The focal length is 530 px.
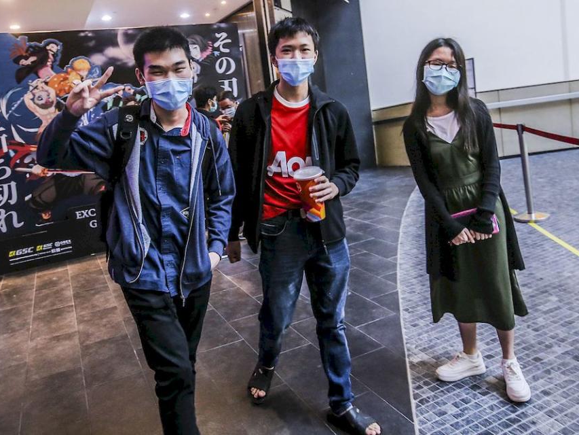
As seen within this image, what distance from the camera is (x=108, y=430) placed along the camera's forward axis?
259 centimetres

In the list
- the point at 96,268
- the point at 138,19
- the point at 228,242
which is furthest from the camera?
the point at 138,19

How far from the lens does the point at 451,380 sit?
8.61 feet

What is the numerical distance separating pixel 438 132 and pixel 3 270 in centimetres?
575

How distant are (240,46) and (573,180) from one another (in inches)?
186

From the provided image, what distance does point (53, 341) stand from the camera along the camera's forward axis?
12.8 ft

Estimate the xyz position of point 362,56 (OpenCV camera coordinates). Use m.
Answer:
(1.49, -3.31, 10.79)

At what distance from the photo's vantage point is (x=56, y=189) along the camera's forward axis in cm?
650

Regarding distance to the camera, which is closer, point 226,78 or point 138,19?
point 226,78

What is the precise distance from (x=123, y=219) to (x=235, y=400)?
137 centimetres

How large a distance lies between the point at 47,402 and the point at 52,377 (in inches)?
13.7

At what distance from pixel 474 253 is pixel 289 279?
0.88m

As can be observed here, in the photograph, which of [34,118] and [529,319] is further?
[34,118]

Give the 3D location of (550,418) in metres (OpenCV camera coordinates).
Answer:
(1.11, 0.86, 2.25)

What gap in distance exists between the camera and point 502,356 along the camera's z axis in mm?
2602

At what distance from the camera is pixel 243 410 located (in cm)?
261

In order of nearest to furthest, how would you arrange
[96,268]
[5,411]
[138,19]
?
1. [5,411]
2. [96,268]
3. [138,19]

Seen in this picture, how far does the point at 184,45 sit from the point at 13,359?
281cm

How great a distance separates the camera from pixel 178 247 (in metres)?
1.87

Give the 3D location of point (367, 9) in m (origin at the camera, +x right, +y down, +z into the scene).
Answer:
(1.59, -4.23, 10.73)

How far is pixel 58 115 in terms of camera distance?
1668 mm

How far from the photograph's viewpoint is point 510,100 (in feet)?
31.7

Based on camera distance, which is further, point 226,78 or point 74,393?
point 226,78
